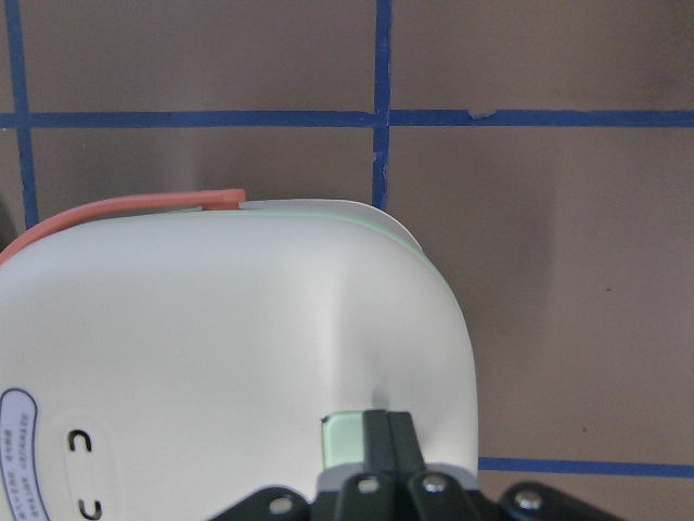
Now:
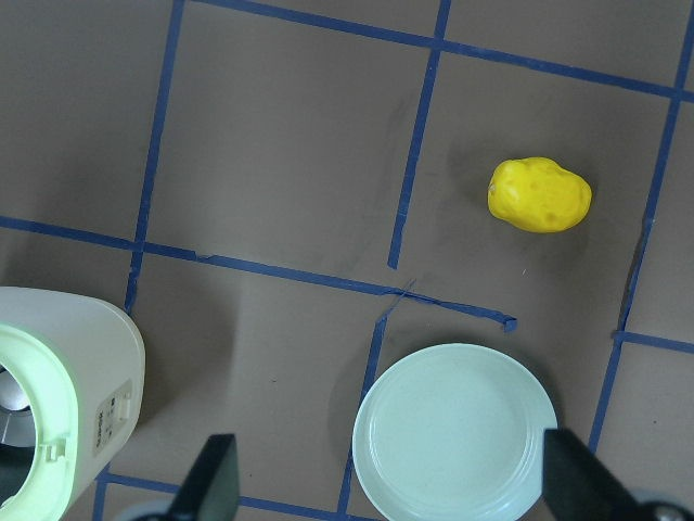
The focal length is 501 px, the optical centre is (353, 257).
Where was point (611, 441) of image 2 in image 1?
out of view
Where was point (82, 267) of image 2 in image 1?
[304, 166]
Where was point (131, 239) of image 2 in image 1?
[369, 110]
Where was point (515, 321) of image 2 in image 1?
out of view
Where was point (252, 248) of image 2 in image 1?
[556, 87]
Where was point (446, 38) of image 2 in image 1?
out of view
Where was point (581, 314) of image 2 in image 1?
out of view
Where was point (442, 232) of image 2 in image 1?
out of view
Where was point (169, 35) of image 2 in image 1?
out of view
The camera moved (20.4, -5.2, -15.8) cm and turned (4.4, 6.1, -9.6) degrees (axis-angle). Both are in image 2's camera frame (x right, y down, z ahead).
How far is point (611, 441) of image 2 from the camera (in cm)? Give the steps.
Match in image 1: out of view, so can't triangulate
Estimated depth ≈ 51.0 cm
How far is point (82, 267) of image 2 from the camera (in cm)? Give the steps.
Match in image 1: (304, 166)
Lens distortion: small
Without the rotation = (304, 166) rotated by (-4.4, -6.1, 9.6) degrees = (263, 193)
Shift in x = 263 − 82 = 181 px
Pixels from centre = 263 − 353 = -90 px
Depth = (focal length × move right − pixels from centre × move ahead) ÷ shift = (501 × 20.4 − (-90) × (-15.8)) ÷ 181 = (10220.4 − 1422) ÷ 181 = 8798.4 ÷ 181 = 48.6 cm
